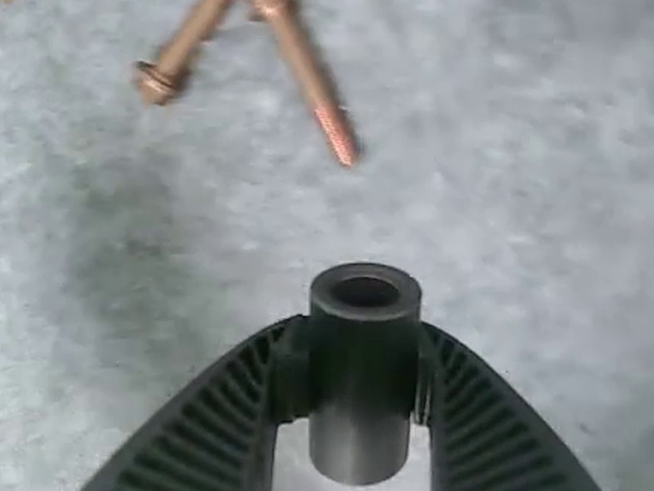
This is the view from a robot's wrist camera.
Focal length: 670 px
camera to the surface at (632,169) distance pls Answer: 233 mm
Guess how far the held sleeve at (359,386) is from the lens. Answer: 111 mm
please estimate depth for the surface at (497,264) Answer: 254 mm
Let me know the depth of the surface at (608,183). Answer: 236 mm
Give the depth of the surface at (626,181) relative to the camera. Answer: 235 mm
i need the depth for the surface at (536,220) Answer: 247 mm
